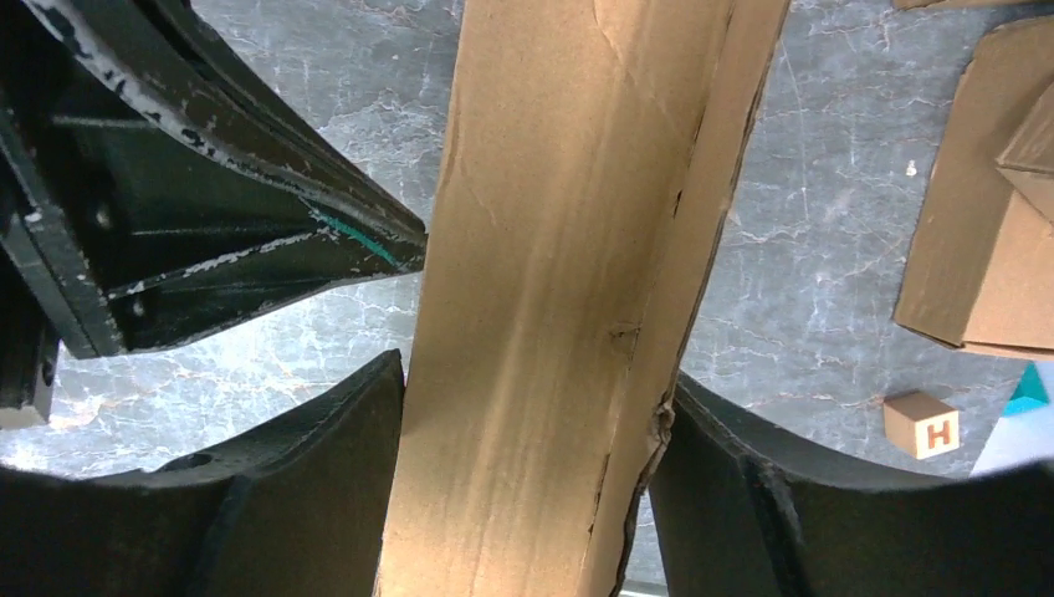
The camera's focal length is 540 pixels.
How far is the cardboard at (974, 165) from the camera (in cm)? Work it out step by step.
Real size ≈ 17.6 cm
Edges: (974, 52), (974, 351)
Size in pixels = 351 − 52 = 299 px
Distance = focal length × real size / size in pixels = 540 × 17.6 / 299 = 31.8 cm
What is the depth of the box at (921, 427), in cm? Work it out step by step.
Real size ≈ 4.5 cm
Edges: (921, 392), (921, 458)
Size in pixels = 458 − 392 = 66 px
Distance = focal length × real size / size in pixels = 540 × 4.5 / 66 = 36.8 cm
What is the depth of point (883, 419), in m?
0.379
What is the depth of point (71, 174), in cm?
9.2
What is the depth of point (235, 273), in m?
0.135
